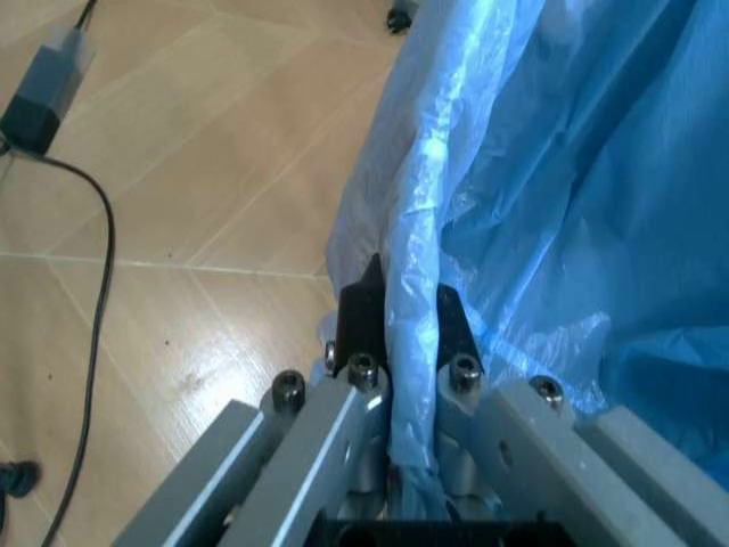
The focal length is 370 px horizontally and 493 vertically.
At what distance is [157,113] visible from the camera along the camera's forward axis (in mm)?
626

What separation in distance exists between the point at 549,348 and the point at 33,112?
72.2 cm

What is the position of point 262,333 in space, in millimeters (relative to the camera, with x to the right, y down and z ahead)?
(-156, 70, 572)

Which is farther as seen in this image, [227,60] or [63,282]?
[227,60]

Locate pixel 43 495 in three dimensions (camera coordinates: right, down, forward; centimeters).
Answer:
(-40.3, 21.0, 46.1)

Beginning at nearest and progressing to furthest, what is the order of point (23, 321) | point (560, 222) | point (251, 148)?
point (560, 222) → point (23, 321) → point (251, 148)

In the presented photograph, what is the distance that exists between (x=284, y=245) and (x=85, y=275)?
0.948 feet

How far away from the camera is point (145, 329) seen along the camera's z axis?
53.6 cm

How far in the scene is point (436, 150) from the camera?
11.3 cm

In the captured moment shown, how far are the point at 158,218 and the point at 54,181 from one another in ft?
0.512

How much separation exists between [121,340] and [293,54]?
1.593 ft

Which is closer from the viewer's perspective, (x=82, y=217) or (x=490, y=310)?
(x=490, y=310)

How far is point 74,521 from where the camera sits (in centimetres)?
46.2

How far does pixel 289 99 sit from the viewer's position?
0.690 m

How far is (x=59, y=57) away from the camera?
588 mm

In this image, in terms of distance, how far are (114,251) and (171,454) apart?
244mm

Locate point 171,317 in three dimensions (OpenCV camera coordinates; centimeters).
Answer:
(-28.6, 4.9, 54.8)

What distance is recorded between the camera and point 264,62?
70.0 cm

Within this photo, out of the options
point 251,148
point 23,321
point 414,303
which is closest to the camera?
point 414,303

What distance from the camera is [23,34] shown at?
1.999 feet

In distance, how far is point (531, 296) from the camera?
0.218 meters

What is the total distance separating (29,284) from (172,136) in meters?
0.261

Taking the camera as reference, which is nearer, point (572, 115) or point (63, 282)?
point (572, 115)
